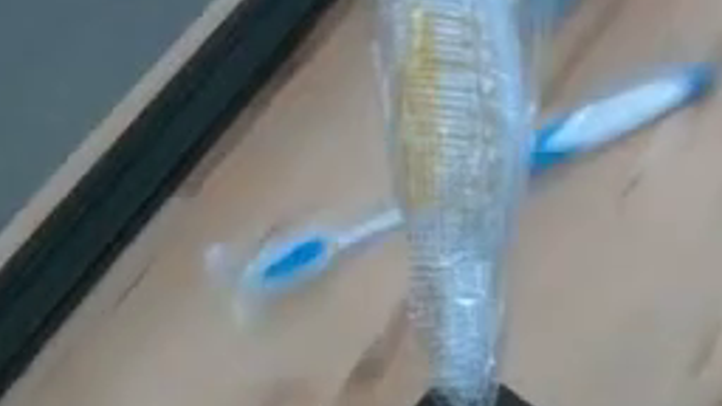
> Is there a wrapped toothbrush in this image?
Yes
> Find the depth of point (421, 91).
Depth: 10.7cm.
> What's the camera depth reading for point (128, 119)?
I'd estimate 33.6cm.
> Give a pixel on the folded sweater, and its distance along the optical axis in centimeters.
I don't see the folded sweater anywhere in the frame.
